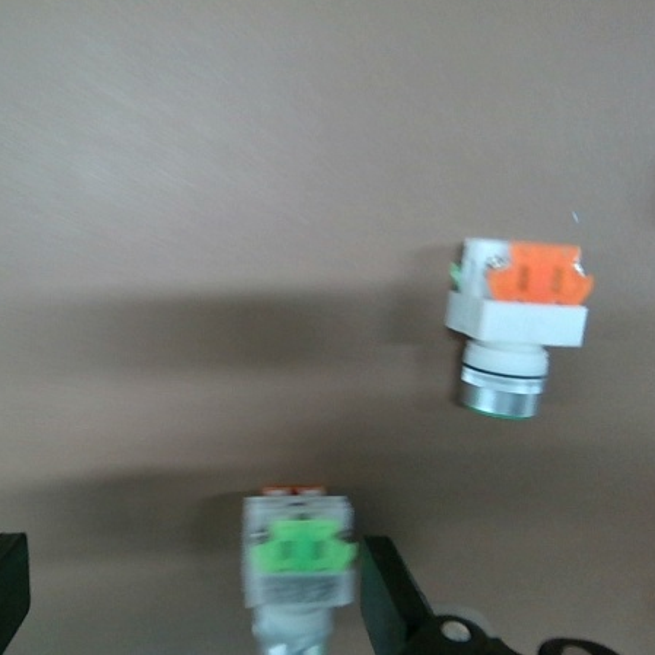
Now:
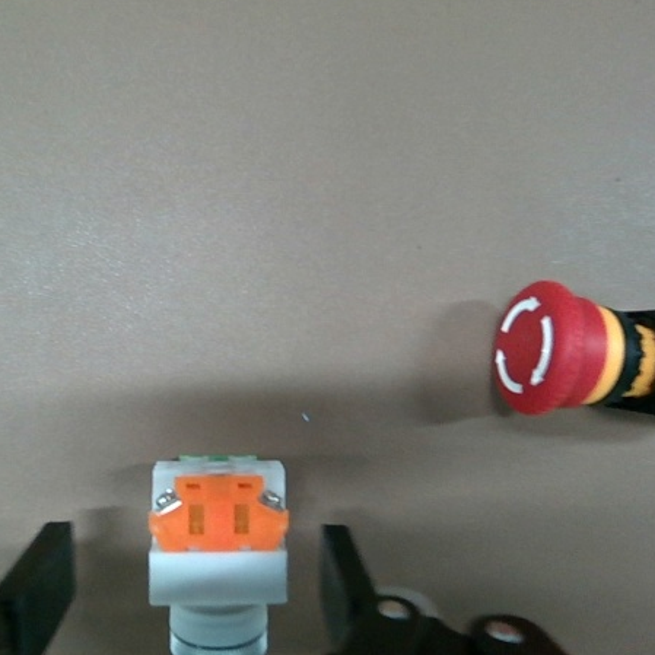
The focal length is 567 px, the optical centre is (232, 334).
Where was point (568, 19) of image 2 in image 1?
out of view
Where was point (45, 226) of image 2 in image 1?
[383, 29]
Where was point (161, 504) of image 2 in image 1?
[494, 263]
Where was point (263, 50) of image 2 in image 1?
out of view
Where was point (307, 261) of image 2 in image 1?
[599, 79]
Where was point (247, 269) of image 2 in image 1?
[548, 82]
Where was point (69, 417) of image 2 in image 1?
[387, 201]
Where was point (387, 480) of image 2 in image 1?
[630, 271]
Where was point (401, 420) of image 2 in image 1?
[650, 223]
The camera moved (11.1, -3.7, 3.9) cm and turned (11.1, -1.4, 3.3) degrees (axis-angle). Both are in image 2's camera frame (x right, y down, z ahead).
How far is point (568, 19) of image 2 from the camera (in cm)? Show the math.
In image 1: out of view, so can't triangulate
Estimated depth: about 18.1 cm
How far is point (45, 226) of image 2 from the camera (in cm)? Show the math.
In image 1: (383, 29)
Lens distortion: small
Corrected for the turn = (383, 29) rotated by (-11.1, 1.4, -3.3) degrees = (372, 150)
Shift in x = 372 - 45 = 327 px
Pixels from centre = 372 - 232 = 140 px
Depth = (focal length * move right - pixels from centre * move ahead) / shift = (567 * 11.1 - 140 * 3.9) / 327 = (6293.7 - 546) / 327 = 5747.7 / 327 = 17.6 cm
